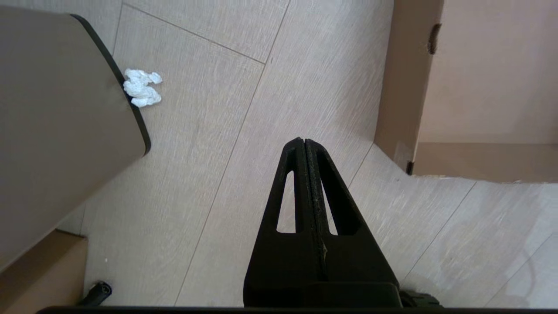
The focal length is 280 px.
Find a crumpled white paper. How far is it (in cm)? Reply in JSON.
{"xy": [140, 87], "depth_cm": 39.8}
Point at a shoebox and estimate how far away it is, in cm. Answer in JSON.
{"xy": [401, 87], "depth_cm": 35.4}
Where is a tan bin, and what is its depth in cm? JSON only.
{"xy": [56, 126], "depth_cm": 27.9}
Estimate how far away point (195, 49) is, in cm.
39.7
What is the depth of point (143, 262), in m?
0.53
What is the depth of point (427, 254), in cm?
53.6
